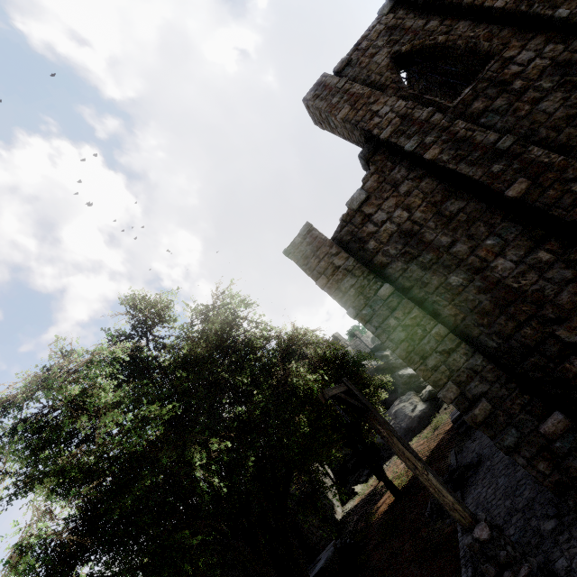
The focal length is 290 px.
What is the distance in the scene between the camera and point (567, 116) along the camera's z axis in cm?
712

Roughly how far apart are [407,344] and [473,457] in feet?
33.7

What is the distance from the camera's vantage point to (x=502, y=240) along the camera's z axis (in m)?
7.16

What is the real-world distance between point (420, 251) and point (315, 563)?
1689cm

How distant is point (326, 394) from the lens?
6043 millimetres

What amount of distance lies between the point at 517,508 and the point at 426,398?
978 inches

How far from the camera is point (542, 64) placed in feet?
25.3

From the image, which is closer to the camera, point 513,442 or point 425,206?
point 513,442

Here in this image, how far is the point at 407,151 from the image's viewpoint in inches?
336

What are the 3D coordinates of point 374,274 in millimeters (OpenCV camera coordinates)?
(2436, -395, 8164)

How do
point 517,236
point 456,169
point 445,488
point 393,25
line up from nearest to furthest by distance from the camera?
1. point 445,488
2. point 517,236
3. point 456,169
4. point 393,25

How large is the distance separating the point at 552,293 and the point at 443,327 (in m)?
2.39

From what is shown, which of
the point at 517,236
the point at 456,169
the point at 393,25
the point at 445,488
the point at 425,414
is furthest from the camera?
the point at 425,414

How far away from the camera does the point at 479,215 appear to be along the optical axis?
753 cm

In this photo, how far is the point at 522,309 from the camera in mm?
6680

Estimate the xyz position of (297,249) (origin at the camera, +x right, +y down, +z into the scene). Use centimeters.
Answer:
(28, -130, 958)

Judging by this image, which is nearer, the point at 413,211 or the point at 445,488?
the point at 445,488

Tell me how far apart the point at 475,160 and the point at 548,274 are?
3.36m

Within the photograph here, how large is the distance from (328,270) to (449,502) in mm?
6019

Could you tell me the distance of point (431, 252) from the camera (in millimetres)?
7855

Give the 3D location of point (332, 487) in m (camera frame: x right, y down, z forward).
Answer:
(1.96, 8.90, 12.91)

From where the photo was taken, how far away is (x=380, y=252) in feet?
27.8

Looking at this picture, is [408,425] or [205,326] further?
[408,425]
